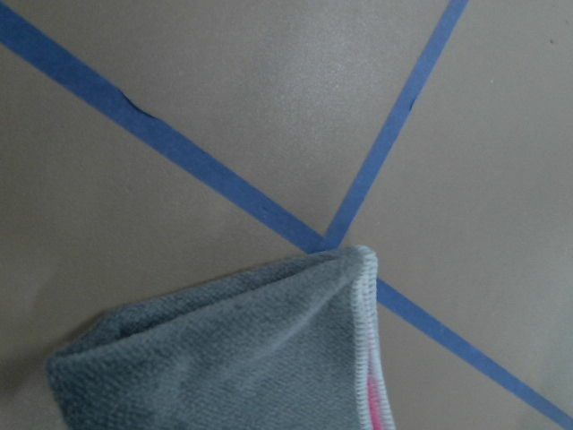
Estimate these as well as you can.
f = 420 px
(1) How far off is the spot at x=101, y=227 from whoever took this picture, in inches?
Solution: about 5.6 in
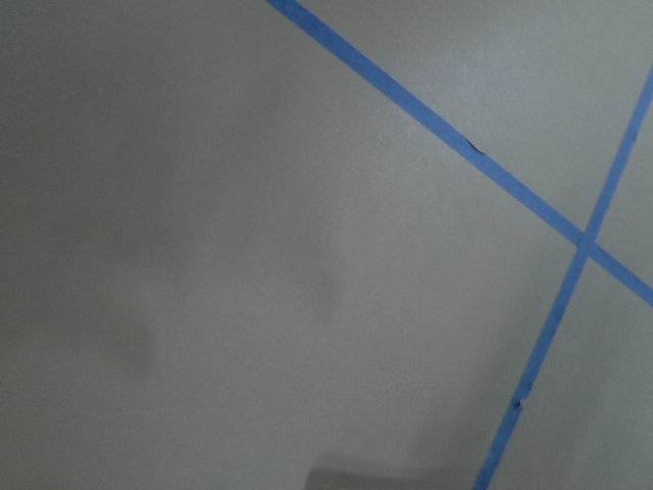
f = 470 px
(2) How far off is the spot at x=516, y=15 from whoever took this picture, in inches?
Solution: about 11.2 in
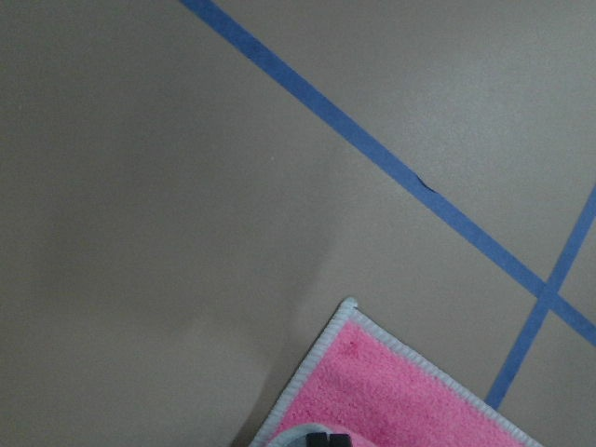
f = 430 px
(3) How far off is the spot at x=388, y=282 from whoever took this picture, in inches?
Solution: about 8.6 in
